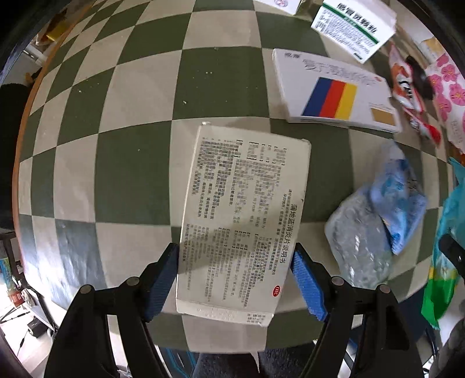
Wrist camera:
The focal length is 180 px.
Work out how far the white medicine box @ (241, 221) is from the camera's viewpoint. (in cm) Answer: The white medicine box @ (241, 221) lies at roughly 10.7 cm from the camera.
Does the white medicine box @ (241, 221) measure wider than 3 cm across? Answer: Yep
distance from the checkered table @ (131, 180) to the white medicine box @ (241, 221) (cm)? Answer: As the crow flies, the checkered table @ (131, 180) to the white medicine box @ (241, 221) is 11.3 cm.
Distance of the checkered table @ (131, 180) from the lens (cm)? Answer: From where the picture was taken, the checkered table @ (131, 180) is about 14.7 cm away.
